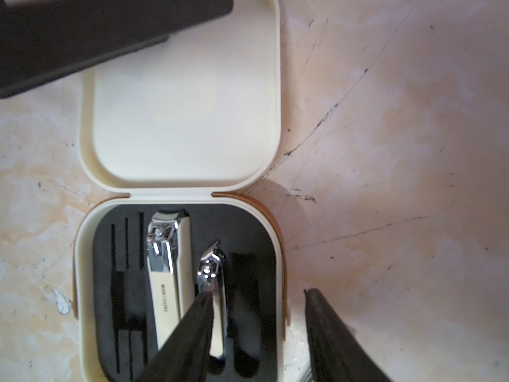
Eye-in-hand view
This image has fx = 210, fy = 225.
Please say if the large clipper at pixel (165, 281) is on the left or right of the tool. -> My answer: left.
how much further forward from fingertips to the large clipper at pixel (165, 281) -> Around 0.9 centimetres forward.
